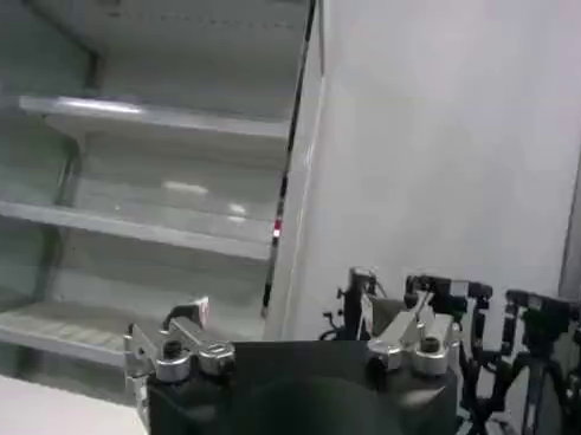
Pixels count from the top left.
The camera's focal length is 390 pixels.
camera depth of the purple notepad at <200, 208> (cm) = not in frame
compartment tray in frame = no
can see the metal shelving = yes
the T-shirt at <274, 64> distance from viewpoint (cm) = not found
